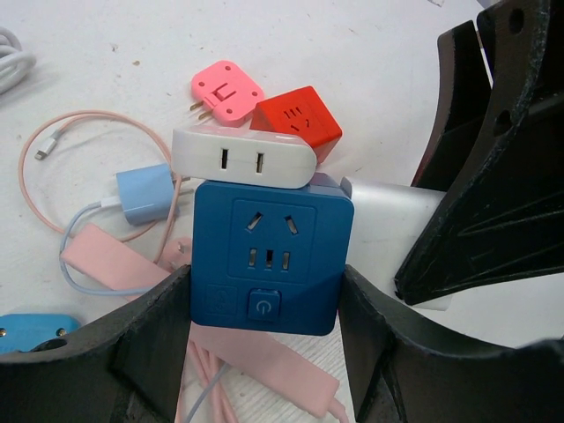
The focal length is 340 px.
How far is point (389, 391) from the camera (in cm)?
7.8
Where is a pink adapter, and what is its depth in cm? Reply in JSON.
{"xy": [226, 92], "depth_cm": 34.2}
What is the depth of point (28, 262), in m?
0.259
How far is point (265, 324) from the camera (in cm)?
13.1
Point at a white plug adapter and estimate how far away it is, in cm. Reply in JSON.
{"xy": [214, 153], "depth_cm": 11.5}
